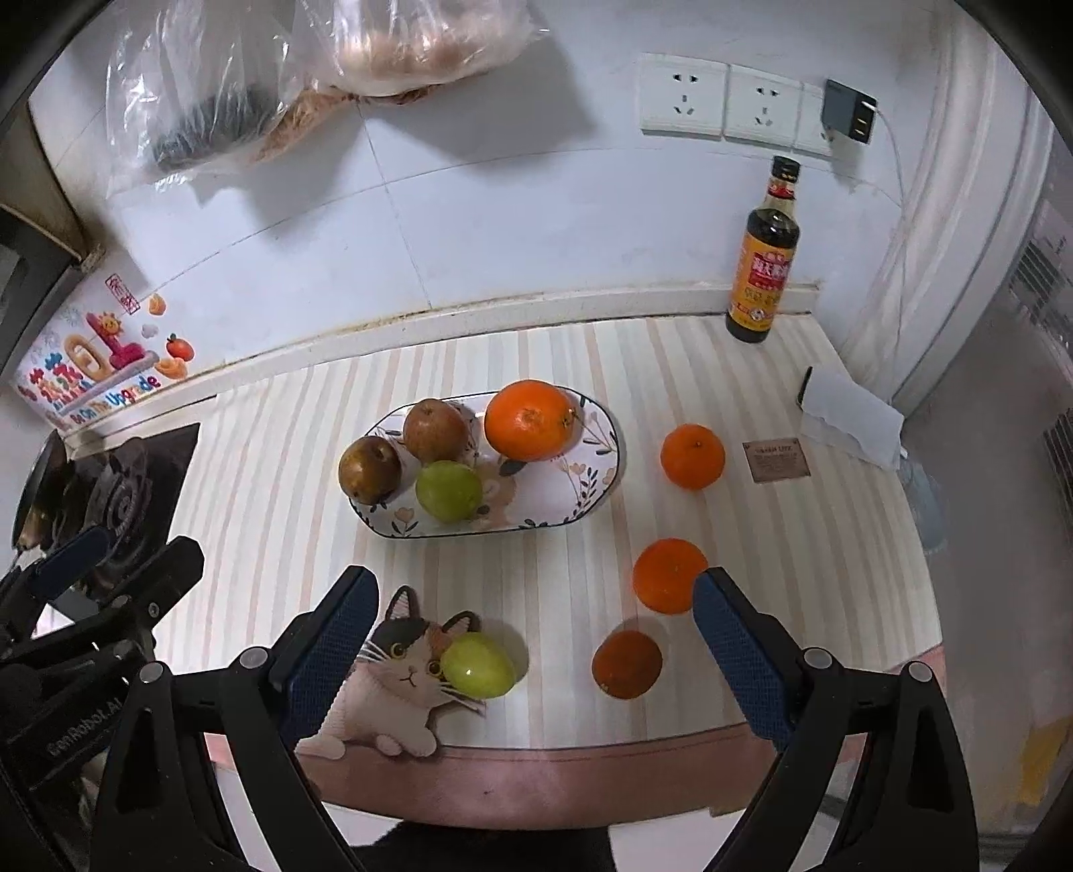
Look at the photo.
i need the depth for the large orange
Use centimetres. Format: JSON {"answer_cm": 35.3}
From the camera's point of view, which is nearer: the oval flowered plate or the loose green fruit at [478, 665]? Format: JSON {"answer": "loose green fruit"}
Please estimate how far the darker orange-red fruit at [627, 663] lies from the oval flowered plate at [591, 483]. Use centimetres. Format: JSON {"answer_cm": 17.0}
Figure out whether the darker orange-red fruit at [627, 663] or the small brown card is nearer the camera. Format: JSON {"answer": "darker orange-red fruit"}
From this vantage point, how far off is the dark sauce bottle in centimetres? Format: JSON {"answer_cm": 36.4}
Between the white tissue at [848, 416] and the small brown card at [778, 462], how far is it in centimetres? Format: JSON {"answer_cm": 11.8}
So how far away from us is the white tissue in this picture in centimetres? Format: JSON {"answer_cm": 37.6}
